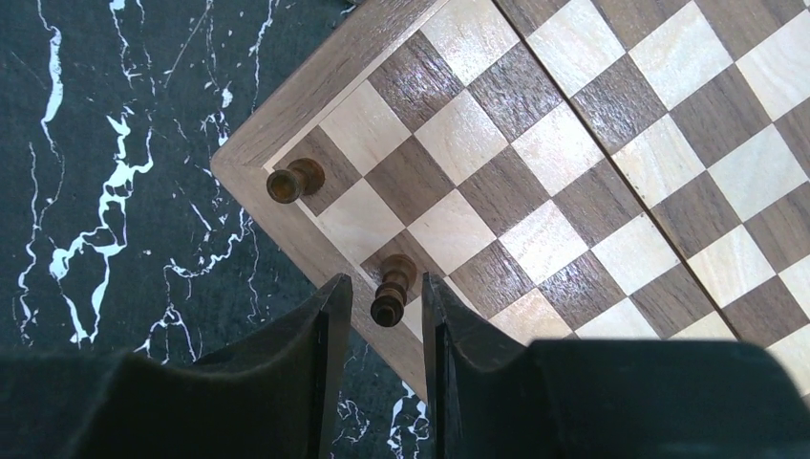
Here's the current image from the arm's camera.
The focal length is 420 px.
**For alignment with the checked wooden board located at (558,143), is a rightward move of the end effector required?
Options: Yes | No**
Yes

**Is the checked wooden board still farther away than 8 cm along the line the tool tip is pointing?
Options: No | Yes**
No

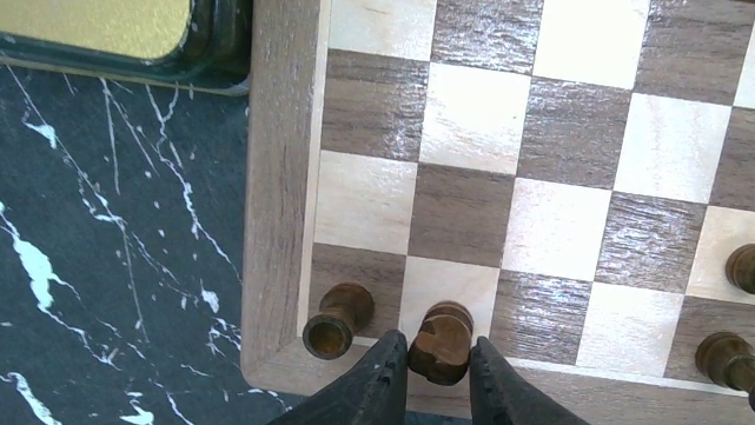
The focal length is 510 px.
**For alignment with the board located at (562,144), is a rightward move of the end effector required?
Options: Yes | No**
Yes

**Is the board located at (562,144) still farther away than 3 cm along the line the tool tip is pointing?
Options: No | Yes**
Yes

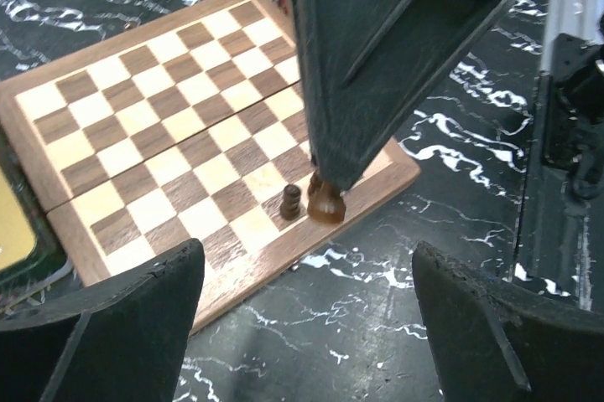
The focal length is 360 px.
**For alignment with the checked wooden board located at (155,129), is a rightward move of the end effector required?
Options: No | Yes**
No

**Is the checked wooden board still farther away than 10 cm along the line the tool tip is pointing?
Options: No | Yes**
Yes

